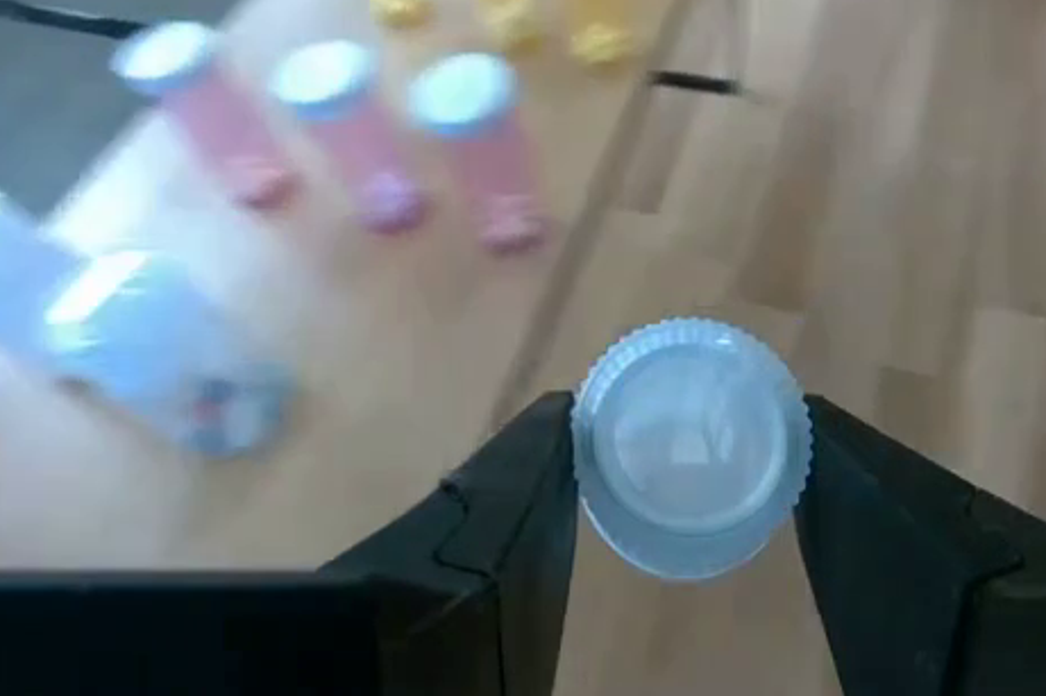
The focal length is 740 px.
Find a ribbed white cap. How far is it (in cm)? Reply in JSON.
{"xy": [693, 436], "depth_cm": 9.4}
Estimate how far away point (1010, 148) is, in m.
0.43
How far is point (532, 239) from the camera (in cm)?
24.0
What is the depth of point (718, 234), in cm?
41.9
